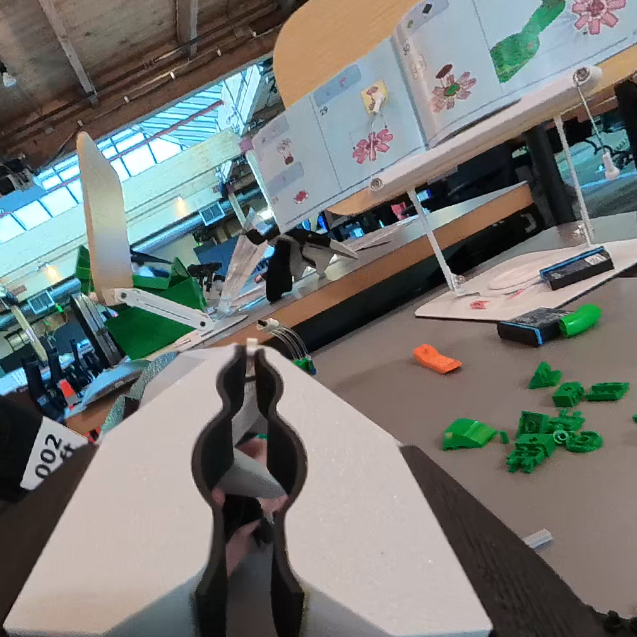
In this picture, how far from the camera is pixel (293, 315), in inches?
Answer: Looks like 28.7 in.
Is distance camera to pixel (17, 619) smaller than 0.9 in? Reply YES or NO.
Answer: NO.
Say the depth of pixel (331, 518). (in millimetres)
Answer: Approximately 77 mm.
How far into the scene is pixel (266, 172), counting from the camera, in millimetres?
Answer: Maybe 657 mm.
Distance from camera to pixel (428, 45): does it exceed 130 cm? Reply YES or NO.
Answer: NO.
